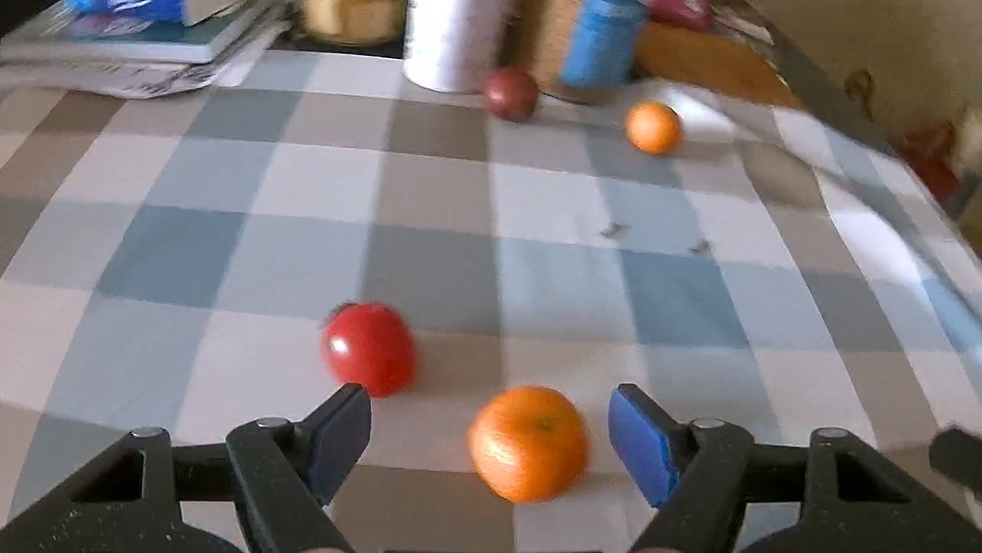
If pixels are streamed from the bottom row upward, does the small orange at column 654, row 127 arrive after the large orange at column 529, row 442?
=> yes
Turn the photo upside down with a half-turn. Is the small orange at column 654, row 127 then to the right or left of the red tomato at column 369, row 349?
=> left
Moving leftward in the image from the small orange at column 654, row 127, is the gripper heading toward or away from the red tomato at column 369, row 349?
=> toward
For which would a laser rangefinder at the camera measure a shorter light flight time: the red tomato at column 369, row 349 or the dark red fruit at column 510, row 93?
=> the red tomato
